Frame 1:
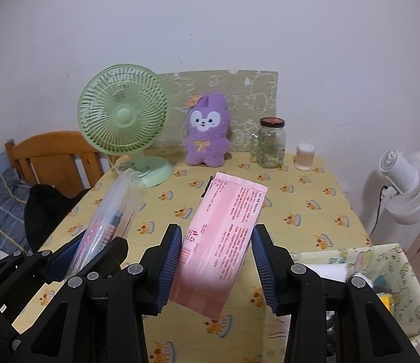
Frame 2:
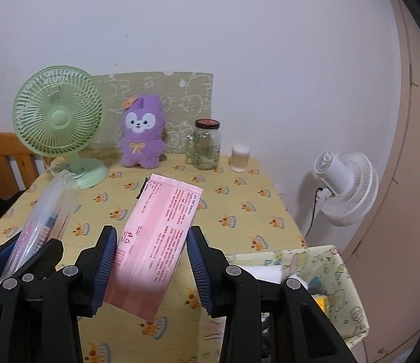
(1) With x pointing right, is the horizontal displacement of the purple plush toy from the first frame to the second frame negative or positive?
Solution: Negative
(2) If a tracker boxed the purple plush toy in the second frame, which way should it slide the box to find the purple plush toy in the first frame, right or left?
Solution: Right
